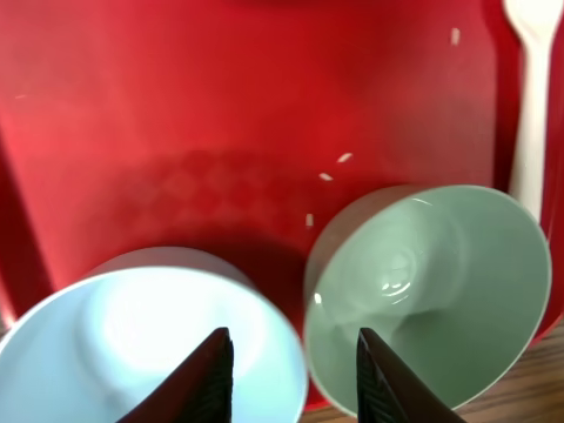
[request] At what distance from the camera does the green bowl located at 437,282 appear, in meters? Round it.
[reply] 0.21
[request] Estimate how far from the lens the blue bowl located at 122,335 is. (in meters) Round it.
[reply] 0.19
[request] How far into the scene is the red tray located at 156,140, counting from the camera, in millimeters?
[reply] 164
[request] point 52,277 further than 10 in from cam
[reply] No.
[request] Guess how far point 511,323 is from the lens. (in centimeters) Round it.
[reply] 19
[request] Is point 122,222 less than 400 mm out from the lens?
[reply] Yes.
